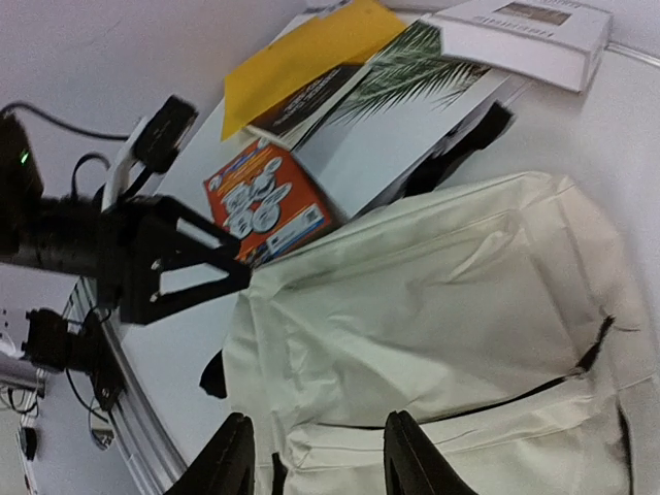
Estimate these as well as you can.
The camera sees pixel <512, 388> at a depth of 7.1 inches.
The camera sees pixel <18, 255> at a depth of 7.5 inches.
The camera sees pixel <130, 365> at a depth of 18.7 inches.
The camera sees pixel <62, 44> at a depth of 15.8 inches.
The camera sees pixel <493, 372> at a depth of 7.5 inches.
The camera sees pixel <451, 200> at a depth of 10.3 inches.
